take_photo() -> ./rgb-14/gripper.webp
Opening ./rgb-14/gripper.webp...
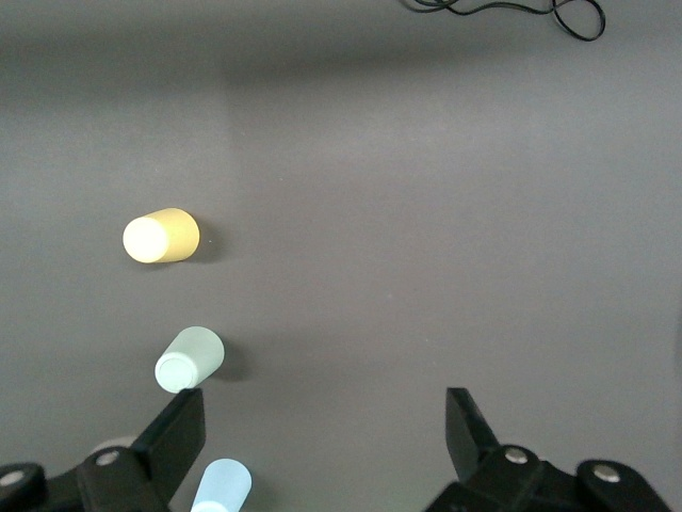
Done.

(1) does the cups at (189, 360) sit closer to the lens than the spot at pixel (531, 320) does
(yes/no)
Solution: Yes
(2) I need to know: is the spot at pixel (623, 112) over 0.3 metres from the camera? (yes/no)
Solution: Yes
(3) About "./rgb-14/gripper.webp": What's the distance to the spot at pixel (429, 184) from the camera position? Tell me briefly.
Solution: It's roughly 0.580 metres from the lens.
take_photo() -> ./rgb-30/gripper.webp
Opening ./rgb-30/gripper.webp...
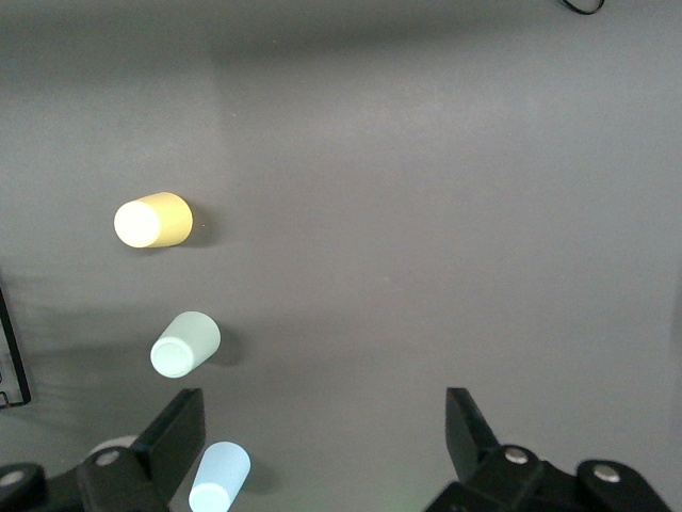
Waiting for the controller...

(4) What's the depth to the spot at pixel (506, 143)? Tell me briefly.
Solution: Roughly 0.567 metres.
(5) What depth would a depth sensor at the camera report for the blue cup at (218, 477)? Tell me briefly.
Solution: I'd estimate 0.576 metres.
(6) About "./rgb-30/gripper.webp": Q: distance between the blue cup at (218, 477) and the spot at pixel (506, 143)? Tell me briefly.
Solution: They're about 0.615 metres apart.
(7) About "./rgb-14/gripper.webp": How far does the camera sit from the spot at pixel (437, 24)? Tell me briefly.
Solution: The camera is 0.551 metres from the spot at pixel (437, 24).
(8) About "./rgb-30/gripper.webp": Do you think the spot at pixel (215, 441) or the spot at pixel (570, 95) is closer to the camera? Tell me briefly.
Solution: The spot at pixel (570, 95), by the look of it.
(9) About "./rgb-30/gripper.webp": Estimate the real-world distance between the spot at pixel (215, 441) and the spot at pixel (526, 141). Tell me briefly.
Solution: Best guess: 0.642 metres.
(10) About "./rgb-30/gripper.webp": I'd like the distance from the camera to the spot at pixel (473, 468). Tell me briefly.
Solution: About 0.116 metres from the camera.
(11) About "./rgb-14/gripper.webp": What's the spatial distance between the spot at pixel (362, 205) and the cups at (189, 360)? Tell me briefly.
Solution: Close to 0.309 metres.
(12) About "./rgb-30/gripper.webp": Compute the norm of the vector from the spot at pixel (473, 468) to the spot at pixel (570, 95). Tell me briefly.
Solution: About 0.588 metres, straight-line.
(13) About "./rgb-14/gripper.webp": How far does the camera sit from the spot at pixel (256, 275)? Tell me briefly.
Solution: 0.598 metres, roughly.
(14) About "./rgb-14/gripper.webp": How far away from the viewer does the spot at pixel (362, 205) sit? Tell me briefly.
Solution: Looks like 0.584 metres.
